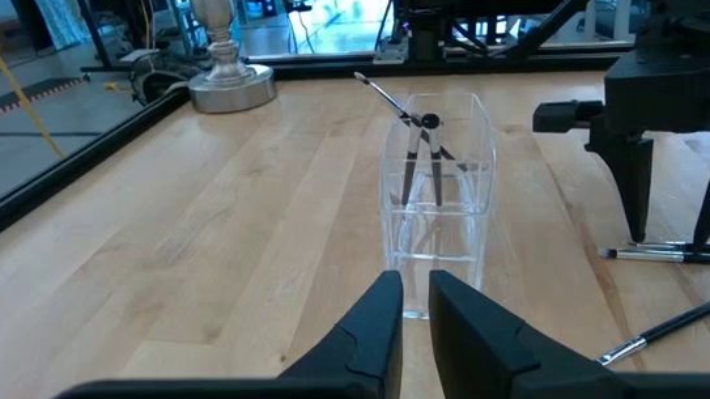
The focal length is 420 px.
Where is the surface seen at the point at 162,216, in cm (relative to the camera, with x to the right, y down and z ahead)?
(-17.1, 1.5, 38.1)

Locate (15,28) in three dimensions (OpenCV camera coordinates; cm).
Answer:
(-282.9, -142.4, 362.1)

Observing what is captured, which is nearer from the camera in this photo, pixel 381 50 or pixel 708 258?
pixel 708 258

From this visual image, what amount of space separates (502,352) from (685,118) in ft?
0.726

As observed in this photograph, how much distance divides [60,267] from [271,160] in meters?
0.211

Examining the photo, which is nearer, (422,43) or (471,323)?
(471,323)

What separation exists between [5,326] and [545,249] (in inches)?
14.48

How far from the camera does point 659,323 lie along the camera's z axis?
230 mm

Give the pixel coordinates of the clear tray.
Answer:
(437, 195)

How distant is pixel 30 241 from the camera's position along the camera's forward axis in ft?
1.198

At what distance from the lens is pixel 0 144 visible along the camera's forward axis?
2.731m

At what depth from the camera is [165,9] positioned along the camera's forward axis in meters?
3.473

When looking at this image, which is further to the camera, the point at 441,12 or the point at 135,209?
the point at 441,12

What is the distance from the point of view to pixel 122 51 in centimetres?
358.5

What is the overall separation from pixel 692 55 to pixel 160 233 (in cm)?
38.6

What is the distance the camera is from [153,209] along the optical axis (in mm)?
392

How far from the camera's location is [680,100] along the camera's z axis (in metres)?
0.211

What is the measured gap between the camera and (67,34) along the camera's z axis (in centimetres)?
377.4
